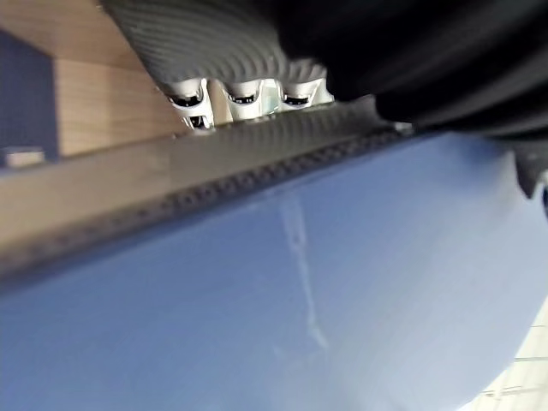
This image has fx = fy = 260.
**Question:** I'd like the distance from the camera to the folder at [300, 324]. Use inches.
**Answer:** 2.2

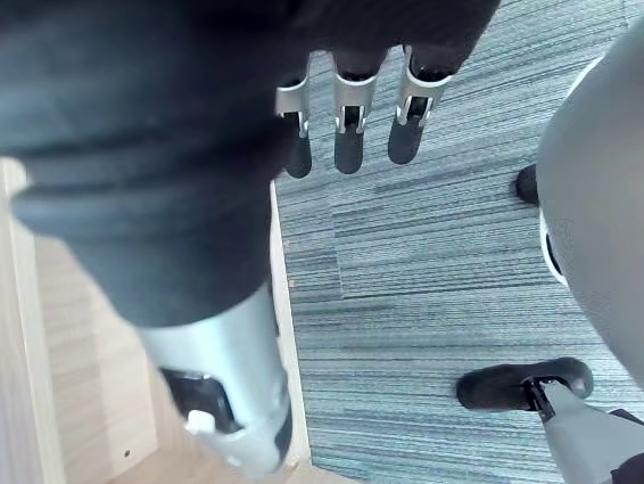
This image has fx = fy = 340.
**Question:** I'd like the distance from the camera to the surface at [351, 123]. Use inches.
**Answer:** 6.9

